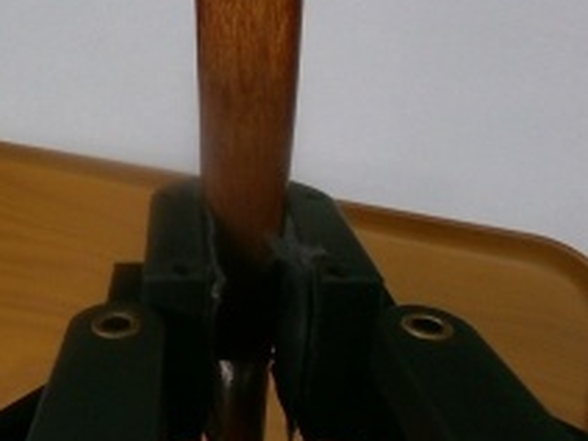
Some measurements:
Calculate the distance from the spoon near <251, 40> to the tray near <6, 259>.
~0.286 metres
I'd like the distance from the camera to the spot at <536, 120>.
~0.306 metres
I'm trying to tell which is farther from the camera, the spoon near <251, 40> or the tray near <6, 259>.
The tray
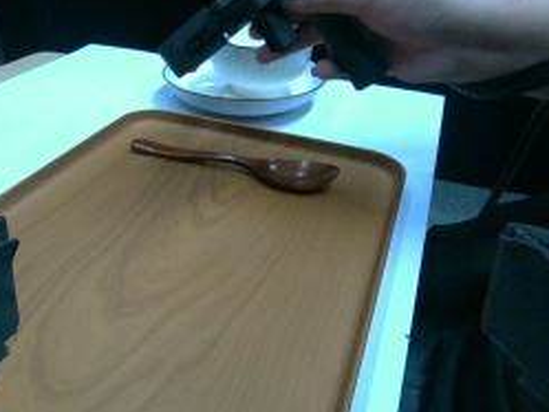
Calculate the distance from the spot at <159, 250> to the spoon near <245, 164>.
~0.124 metres
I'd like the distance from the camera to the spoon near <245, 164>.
~0.401 metres
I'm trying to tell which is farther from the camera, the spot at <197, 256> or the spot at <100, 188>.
The spot at <100, 188>
